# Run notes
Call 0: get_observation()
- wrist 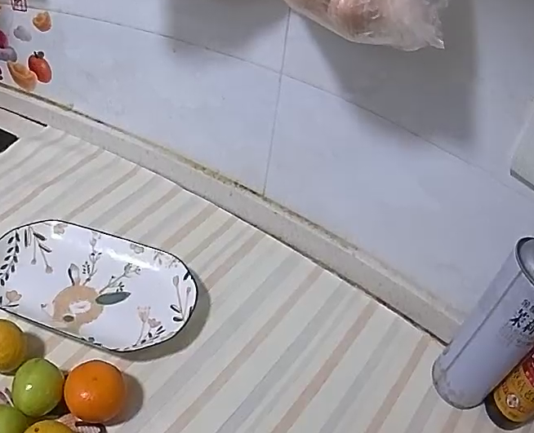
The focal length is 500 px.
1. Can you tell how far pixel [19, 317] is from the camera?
Pixel [19, 317] sits about 540 millimeters away.
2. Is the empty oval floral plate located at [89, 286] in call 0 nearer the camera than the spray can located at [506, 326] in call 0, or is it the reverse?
The spray can, by the look of it.
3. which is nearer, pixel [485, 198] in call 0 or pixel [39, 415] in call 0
Looks like pixel [39, 415] in call 0.
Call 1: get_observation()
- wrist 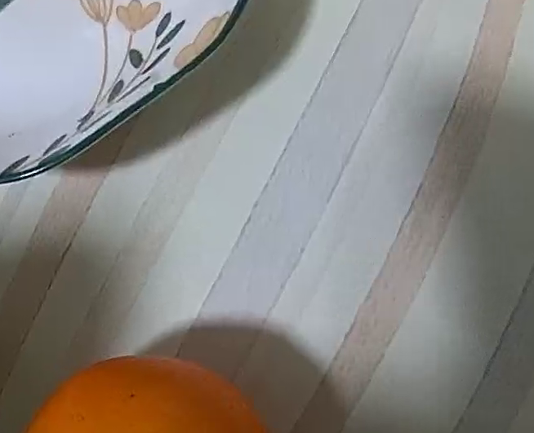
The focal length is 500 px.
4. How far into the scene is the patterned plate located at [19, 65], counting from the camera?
Estimated at 151 millimeters.
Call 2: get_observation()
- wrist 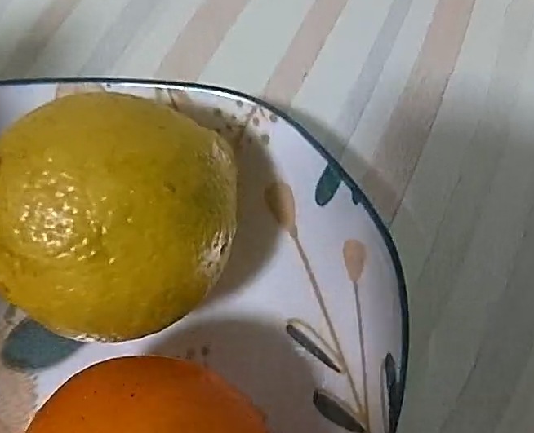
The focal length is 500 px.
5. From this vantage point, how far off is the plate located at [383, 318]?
Roughly 126 millimeters from the viewpoint.
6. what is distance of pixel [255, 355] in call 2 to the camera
That's 140 millimeters.
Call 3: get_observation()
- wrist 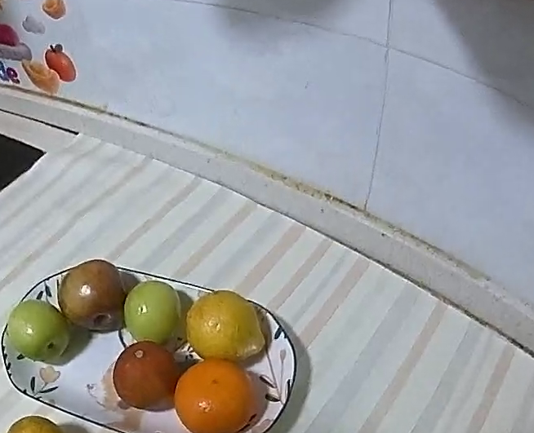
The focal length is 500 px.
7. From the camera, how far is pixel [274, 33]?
449 millimeters from the camera.
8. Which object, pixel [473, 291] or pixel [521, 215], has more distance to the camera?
Pixel [473, 291] is further.
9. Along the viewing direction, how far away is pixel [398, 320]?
Roughly 484 millimeters.
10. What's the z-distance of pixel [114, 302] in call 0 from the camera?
It's about 571 millimeters away.
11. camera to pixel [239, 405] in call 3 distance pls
362 millimeters.
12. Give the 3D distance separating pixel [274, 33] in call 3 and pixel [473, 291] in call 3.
The distance is about 307 millimeters.
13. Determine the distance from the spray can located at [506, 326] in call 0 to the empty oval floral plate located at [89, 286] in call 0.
Roughly 476 millimeters.
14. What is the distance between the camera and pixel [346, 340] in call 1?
Roughly 132 millimeters from the viewpoint.
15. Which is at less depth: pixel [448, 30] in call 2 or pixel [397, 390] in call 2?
Pixel [397, 390] in call 2 is the nearer one.
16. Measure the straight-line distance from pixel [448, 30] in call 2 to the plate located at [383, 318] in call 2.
Looks like 128 millimeters.
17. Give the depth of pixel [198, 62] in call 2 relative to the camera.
Its depth is about 181 millimeters.
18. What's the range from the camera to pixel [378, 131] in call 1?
Close to 145 millimeters.
